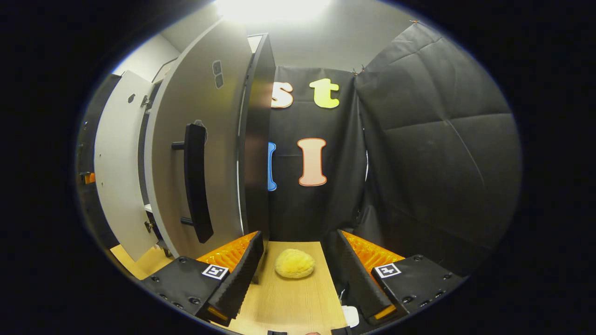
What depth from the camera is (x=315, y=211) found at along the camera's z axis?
2.902ft

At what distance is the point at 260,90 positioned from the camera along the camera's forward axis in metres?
0.394

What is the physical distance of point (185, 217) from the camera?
0.424ft

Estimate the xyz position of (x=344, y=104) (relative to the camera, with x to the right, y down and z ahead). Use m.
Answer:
(0.293, -0.481, 0.842)

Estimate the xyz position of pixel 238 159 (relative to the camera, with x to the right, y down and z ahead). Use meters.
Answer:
(-0.141, -0.029, 0.326)

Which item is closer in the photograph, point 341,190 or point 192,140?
point 192,140

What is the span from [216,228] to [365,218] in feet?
2.654

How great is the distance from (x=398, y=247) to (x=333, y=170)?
609 millimetres

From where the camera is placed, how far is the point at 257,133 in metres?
0.430

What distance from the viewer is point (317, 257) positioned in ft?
2.066

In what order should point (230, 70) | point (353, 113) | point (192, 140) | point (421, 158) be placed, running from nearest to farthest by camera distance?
point (192, 140) < point (230, 70) < point (421, 158) < point (353, 113)

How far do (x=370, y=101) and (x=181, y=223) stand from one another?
900mm

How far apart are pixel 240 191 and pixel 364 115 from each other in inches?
31.37

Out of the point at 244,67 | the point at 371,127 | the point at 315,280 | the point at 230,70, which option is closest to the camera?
the point at 230,70

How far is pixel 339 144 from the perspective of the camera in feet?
2.822

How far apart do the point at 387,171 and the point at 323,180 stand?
1.240 feet

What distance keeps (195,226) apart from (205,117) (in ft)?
0.559

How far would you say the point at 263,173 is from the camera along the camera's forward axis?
55.9 centimetres

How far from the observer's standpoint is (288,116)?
833 mm

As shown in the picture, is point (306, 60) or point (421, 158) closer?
point (421, 158)

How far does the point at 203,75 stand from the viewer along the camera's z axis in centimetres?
13.8

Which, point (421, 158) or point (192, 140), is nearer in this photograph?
point (192, 140)

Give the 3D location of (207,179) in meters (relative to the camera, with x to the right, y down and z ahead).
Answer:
(-0.143, 0.015, 0.201)
